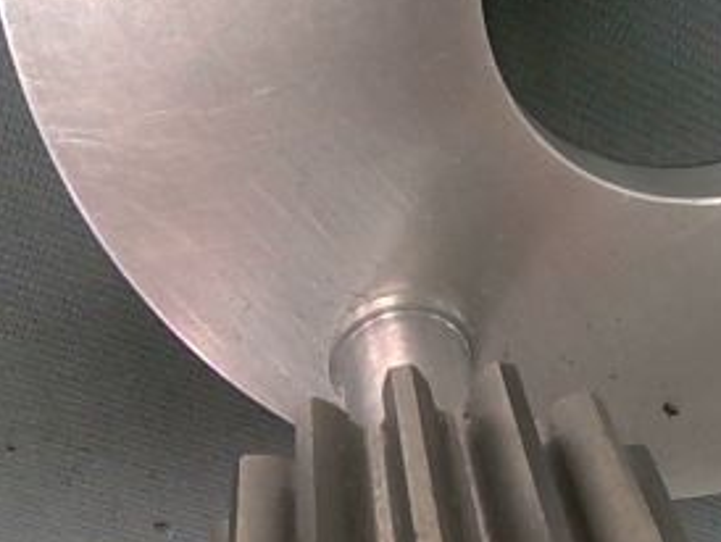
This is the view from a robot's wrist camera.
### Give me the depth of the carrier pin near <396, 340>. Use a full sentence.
The distance between the lens and the carrier pin near <396, 340> is 10.5 centimetres.

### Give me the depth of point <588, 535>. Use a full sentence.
The distance between the lens and point <588, 535> is 7.4 centimetres.

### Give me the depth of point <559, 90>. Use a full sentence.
The distance between the lens and point <559, 90> is 10.7 centimetres.

